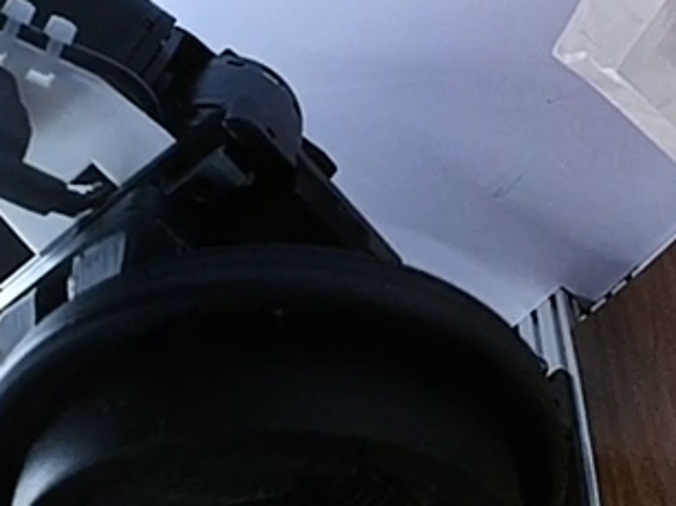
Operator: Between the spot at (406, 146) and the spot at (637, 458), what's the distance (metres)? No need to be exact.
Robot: 0.37 metres
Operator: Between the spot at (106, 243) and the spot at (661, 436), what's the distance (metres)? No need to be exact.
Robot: 0.55 metres
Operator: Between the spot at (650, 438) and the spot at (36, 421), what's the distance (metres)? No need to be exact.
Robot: 0.59 metres
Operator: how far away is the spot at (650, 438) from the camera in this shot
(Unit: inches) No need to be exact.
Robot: 23 inches
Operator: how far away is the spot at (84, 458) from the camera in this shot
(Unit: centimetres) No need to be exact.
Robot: 8 centimetres
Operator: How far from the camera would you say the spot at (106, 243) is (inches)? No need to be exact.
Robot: 6 inches
